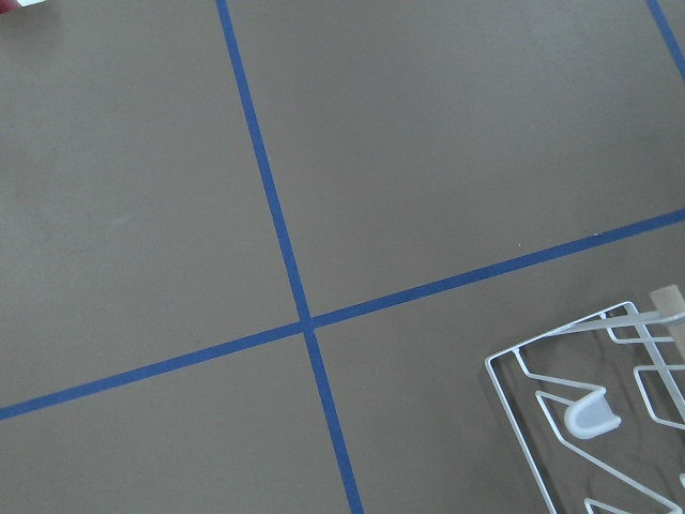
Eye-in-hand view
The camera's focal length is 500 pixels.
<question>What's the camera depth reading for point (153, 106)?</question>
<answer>491 mm</answer>
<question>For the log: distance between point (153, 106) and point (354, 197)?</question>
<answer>221 mm</answer>
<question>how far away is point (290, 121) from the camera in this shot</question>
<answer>479 mm</answer>
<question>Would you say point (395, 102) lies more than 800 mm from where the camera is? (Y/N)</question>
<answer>N</answer>
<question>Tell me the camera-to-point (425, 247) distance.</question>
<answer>447 mm</answer>
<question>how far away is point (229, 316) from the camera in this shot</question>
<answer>447 mm</answer>
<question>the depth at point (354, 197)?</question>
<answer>461 mm</answer>
